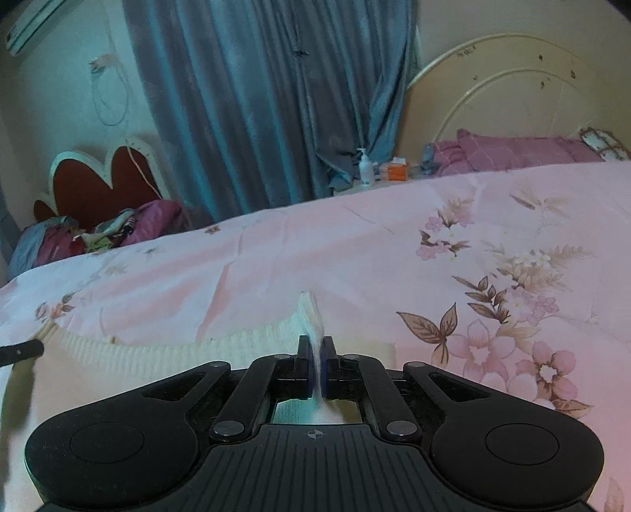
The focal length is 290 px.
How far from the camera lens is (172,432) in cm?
5.2

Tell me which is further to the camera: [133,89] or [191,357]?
[133,89]

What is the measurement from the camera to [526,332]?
17.6 cm

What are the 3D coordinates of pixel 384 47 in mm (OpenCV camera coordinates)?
(309, -992, 984)

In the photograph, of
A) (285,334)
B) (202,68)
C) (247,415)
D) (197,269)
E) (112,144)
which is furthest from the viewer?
(112,144)

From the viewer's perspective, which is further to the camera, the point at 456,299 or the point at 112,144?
the point at 112,144

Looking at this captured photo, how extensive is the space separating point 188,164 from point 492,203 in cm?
143.8

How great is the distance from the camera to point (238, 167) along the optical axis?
1359mm

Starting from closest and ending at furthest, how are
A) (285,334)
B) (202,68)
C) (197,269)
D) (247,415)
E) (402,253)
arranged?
1. (247,415)
2. (285,334)
3. (402,253)
4. (197,269)
5. (202,68)

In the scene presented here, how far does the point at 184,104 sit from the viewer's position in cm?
113.5

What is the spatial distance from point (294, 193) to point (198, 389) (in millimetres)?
1394

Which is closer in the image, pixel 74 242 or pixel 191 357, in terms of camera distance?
pixel 191 357

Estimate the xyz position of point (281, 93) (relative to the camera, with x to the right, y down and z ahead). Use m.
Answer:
(-0.143, -0.792, 1.122)

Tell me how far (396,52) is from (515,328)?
129.4 cm

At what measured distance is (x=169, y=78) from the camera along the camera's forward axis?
1.054 m

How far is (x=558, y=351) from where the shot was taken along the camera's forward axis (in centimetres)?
15.4

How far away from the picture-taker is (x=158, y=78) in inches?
41.66

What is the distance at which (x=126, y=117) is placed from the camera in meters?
1.221

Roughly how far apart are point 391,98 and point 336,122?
0.910 feet

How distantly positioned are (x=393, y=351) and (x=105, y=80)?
6.192ft

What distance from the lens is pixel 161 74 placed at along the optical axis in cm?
104.7

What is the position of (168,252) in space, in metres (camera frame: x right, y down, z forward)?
(-0.205, -0.029, 0.379)

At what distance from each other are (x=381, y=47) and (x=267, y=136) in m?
0.680
